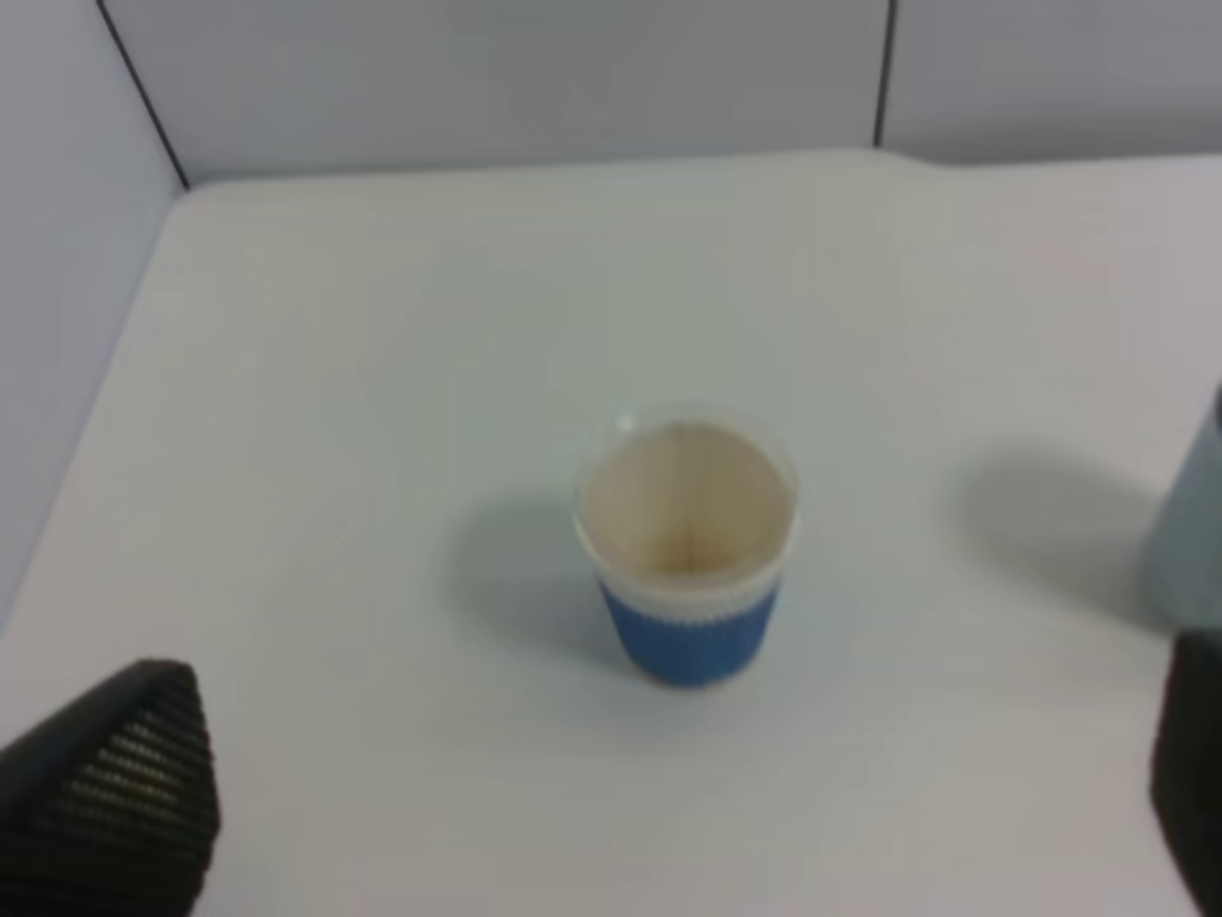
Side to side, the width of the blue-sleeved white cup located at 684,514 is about 6.3 centimetres.
